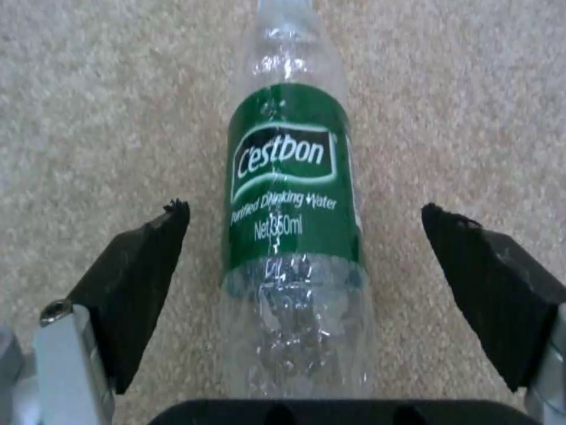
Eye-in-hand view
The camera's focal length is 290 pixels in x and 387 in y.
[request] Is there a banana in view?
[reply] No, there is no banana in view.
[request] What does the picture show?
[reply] A clear plastic C'estbon water bottle with a green label lies on a speckled beige surface between two black gripper fingers.
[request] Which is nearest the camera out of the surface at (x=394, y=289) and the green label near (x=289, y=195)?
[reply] The green label near (x=289, y=195).
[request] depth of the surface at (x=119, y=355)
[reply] 3.0 in.
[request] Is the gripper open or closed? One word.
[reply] Open
